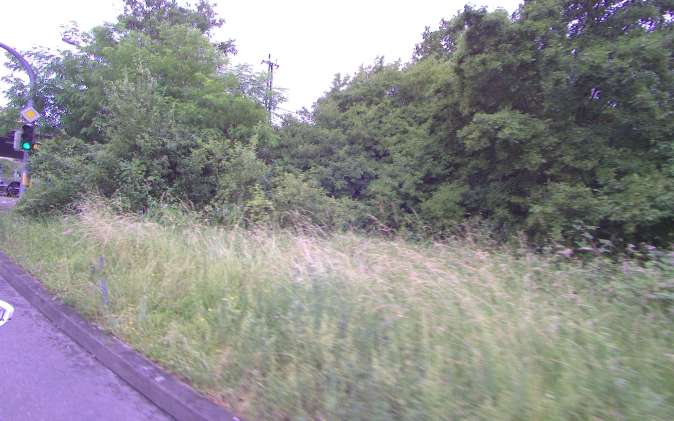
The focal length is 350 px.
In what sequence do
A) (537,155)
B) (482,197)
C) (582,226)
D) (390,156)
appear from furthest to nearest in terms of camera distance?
1. (390,156)
2. (482,197)
3. (537,155)
4. (582,226)

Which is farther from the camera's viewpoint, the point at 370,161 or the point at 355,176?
the point at 370,161

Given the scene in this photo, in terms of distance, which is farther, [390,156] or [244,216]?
[390,156]

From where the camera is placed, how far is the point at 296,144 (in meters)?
11.8

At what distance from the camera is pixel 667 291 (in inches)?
166

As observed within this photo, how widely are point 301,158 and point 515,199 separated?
6592 millimetres

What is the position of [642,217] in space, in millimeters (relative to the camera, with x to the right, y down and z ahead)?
(5523, -46, 6285)

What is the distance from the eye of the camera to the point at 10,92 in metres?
12.9

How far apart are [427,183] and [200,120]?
7183 millimetres

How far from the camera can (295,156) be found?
38.8 feet

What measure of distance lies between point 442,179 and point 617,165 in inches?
170

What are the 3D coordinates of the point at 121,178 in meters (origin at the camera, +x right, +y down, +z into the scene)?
(-5.37, -0.99, 8.56)

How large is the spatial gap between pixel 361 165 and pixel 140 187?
237 inches

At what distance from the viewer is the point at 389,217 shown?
10.2m

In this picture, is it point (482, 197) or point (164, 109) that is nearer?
point (164, 109)

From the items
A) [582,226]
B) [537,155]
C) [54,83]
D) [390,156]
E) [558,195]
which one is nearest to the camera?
[582,226]

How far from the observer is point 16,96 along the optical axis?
13.0 metres

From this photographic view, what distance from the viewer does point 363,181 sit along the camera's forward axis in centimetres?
1118

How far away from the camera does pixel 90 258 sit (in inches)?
229

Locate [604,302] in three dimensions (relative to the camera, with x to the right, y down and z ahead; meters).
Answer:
(3.46, 1.04, 4.50)

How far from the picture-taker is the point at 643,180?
6868mm

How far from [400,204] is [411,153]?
2.14 metres

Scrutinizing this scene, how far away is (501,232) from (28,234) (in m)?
12.0
